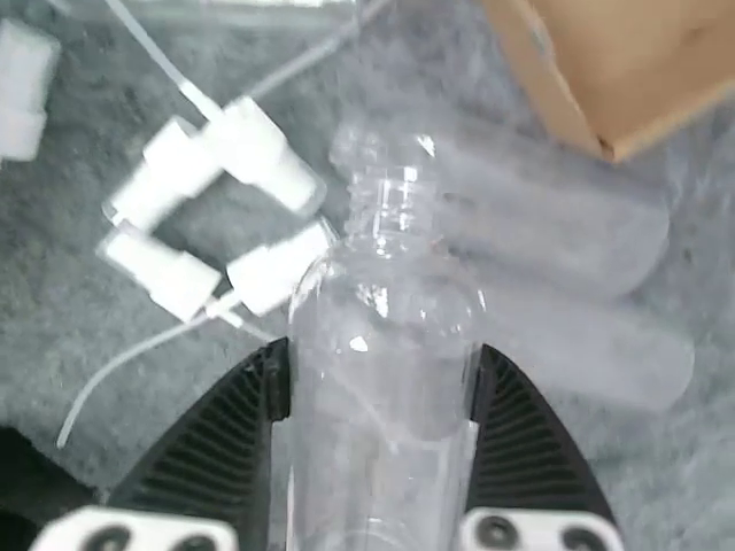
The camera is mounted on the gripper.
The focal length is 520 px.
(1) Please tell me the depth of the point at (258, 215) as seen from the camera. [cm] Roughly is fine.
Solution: 21 centimetres.
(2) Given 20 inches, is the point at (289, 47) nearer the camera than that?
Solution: Yes.
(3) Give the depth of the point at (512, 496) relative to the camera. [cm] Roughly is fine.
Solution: 9 centimetres.
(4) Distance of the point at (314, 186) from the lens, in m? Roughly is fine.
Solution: 0.20 metres.
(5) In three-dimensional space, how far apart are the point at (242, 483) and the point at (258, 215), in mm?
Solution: 134 millimetres.
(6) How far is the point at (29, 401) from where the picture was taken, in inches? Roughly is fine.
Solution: 9 inches.
